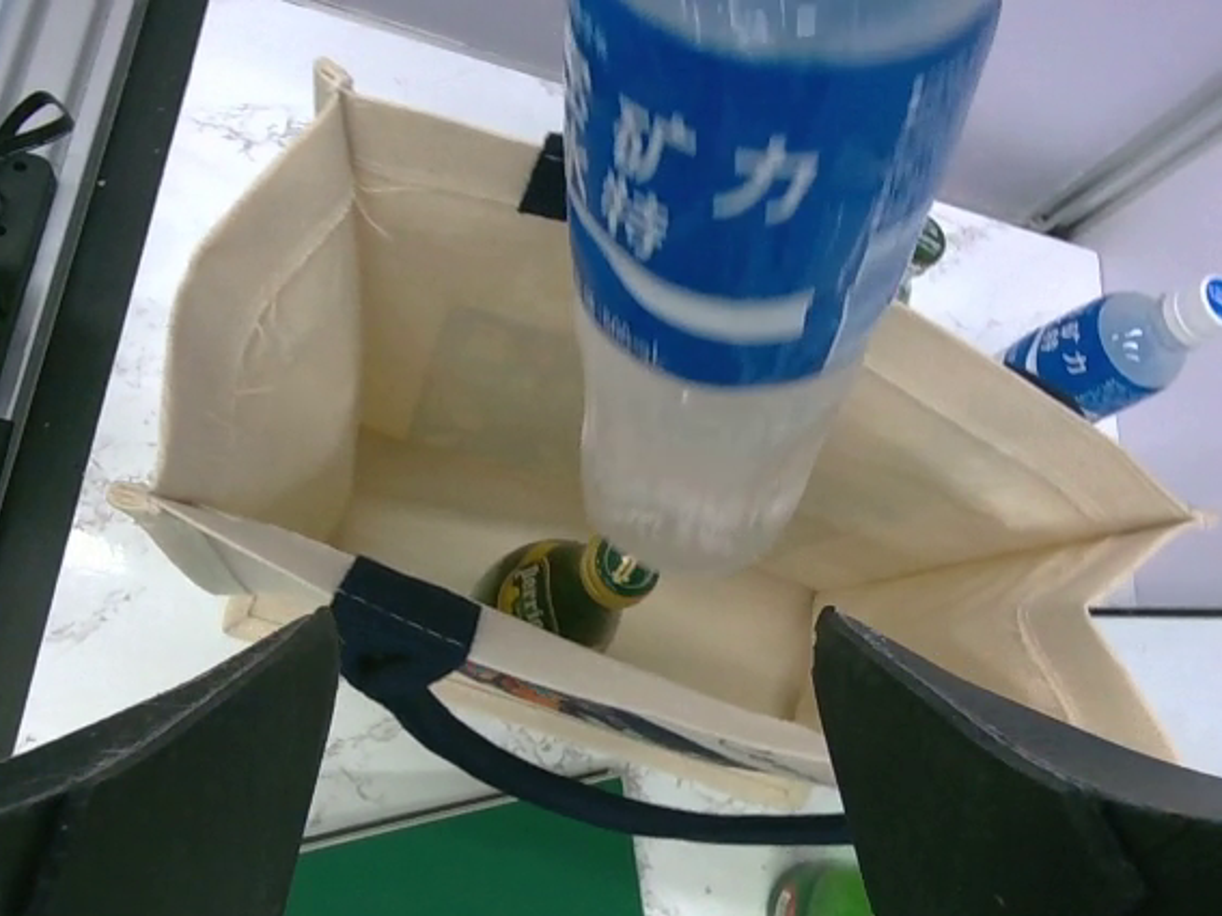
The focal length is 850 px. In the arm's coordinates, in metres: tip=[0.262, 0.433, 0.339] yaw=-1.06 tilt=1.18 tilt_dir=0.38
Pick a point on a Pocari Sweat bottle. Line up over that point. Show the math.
Pocari Sweat bottle: pixel (757, 145)
Where the gripper would land: (479, 682)
Offset right in the image ≈ 0.006 m
Offset up in the image ≈ 0.058 m
Image right, in the arm's axes = (cos(yaw), sin(yaw)) = (cos(-1.06), sin(-1.06)) = (0.489, -0.872)
Image up, in the arm's axes = (-sin(yaw), cos(yaw)) = (0.872, 0.489)
Move = offset right × image right + offset up × image up = 0.006 × (0.489, -0.872) + 0.058 × (0.872, 0.489) = (0.054, 0.023) m
Target = tip + move = (0.262, 0.433) + (0.054, 0.023) = (0.316, 0.456) m
Length of the move = √(0.054² + 0.023²) = 0.059 m
Already lined up (within 0.02 m)? 0.059 ≥ 0.02, so no
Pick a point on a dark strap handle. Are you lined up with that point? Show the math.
Dark strap handle: pixel (408, 630)
Where the gripper would land: (479, 682)
Offset right in the image ≈ -0.020 m
Offset up in the image ≈ 0.011 m
Image right, in the arm's axes = (cos(yaw), sin(yaw)) = (cos(-1.06), sin(-1.06)) = (0.489, -0.872)
Image up, in the arm's axes = (-sin(yaw), cos(yaw)) = (0.872, 0.489)
Move = offset right × image right + offset up × image up = -0.020 × (0.489, -0.872) + 0.011 × (0.872, 0.489) = (0.000, 0.023) m
Target = tip + move = (0.262, 0.433) + (0.000, 0.023) = (0.262, 0.456) m
Length of the move = √(0.000² + 0.023²) = 0.023 m
Lined up (within 0.02 m)? 0.023 ≥ 0.02, so no
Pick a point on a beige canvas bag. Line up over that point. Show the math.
Beige canvas bag: pixel (921, 539)
Where the gripper would land: (479, 682)
Offset right in the image ≈ 0.226 m
Offset up in the image ≈ 0.082 m
Image right, in the arm's axes = (cos(yaw), sin(yaw)) = (cos(-1.06), sin(-1.06)) = (0.489, -0.872)
Image up, in the arm's axes = (-sin(yaw), cos(yaw)) = (0.872, 0.489)
Move = offset right × image right + offset up × image up = 0.226 × (0.489, -0.872) + 0.082 × (0.872, 0.489) = (0.182, -0.157) m
Target = tip + move = (0.262, 0.433) + (0.182, -0.157) = (0.444, 0.276) m
Length of the move = √(0.182² + (-0.157)²) = 0.240 m
Already lined up (within 0.02 m)? 0.240 ≥ 0.02, so no
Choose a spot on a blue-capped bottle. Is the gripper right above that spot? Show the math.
Blue-capped bottle: pixel (1117, 350)
Where the gripper would land: (479, 682)
Offset right in the image ≈ 0.352 m
Offset up in the image ≈ 0.192 m
Image right, in the arm's axes = (cos(yaw), sin(yaw)) = (cos(-1.06), sin(-1.06)) = (0.489, -0.872)
Image up, in the arm's axes = (-sin(yaw), cos(yaw)) = (0.872, 0.489)
Move = offset right × image right + offset up × image up = 0.352 × (0.489, -0.872) + 0.192 × (0.872, 0.489) = (0.340, -0.213) m
Target = tip + move = (0.262, 0.433) + (0.340, -0.213) = (0.602, 0.220) m
Length of the move = √(0.340² + (-0.213)²) = 0.401 m
Lined up (within 0.02 m)? 0.401 ≥ 0.02, so no
